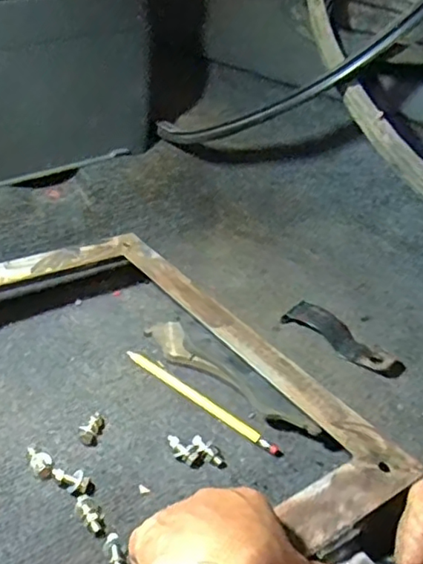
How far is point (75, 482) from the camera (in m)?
0.45
